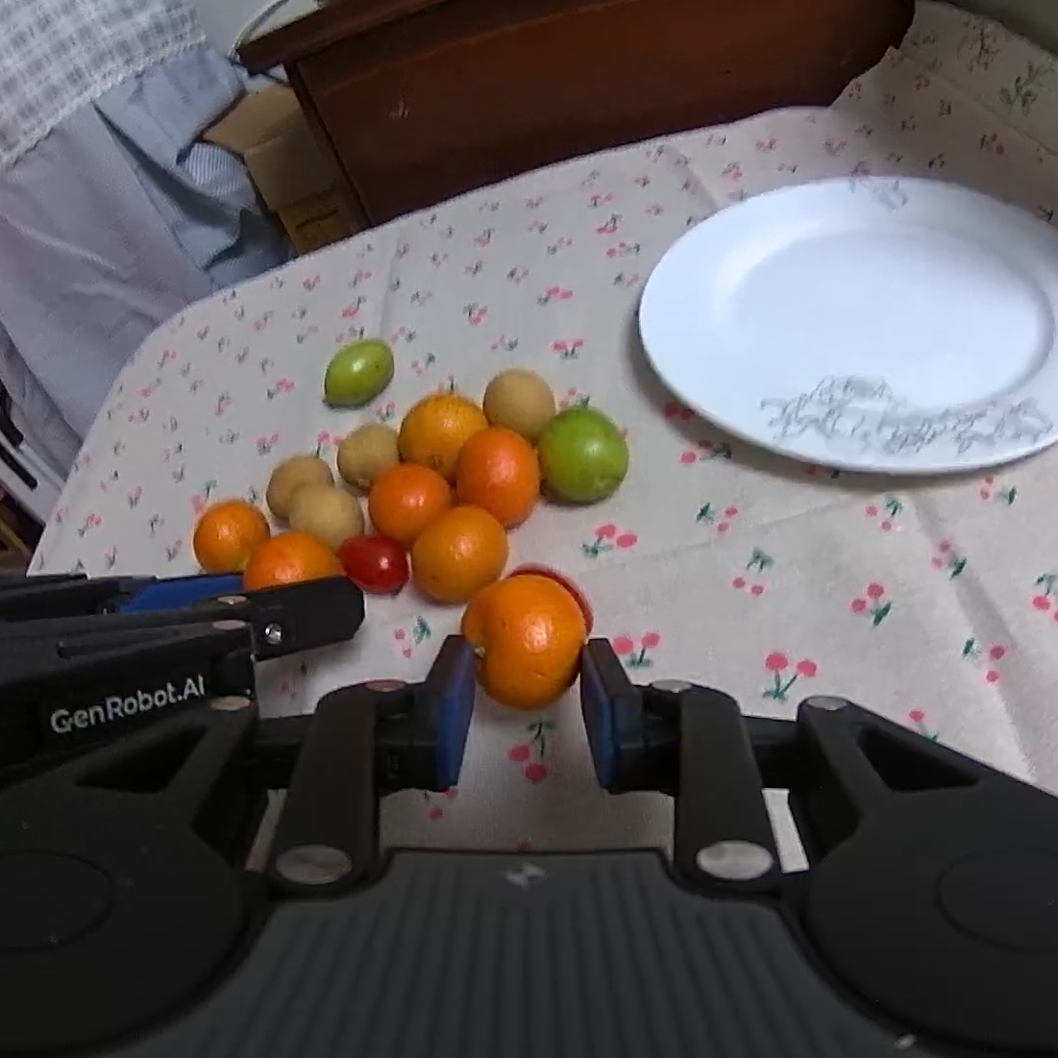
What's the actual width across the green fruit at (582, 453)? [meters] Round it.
The green fruit at (582, 453) has a width of 0.03 m.
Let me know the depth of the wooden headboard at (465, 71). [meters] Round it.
From where the picture was taken, the wooden headboard at (465, 71) is about 0.44 m away.
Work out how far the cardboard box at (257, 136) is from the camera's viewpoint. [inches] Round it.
Seen from the camera, the cardboard box at (257, 136) lies at a depth of 26 in.
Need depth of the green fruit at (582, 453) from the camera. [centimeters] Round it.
Along the camera's viewing axis, the green fruit at (582, 453) is 23 cm out.
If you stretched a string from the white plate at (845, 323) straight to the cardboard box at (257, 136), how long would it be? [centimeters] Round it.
The Euclidean distance from the white plate at (845, 323) to the cardboard box at (257, 136) measures 65 cm.
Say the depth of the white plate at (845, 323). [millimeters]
The distance between the lens and the white plate at (845, 323) is 262 mm.
